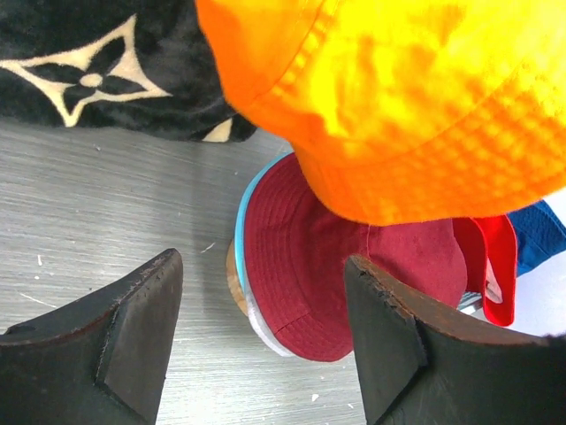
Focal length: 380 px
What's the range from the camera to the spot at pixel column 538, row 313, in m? 0.806
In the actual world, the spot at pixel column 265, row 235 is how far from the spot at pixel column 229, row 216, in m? 0.155
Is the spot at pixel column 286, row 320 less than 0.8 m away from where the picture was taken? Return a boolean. true
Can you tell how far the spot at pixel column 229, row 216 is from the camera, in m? 0.517
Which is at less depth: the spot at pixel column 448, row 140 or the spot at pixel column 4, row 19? spot at pixel column 448, row 140
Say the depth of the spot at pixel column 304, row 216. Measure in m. 0.356
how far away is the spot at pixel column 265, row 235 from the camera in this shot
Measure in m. 0.374
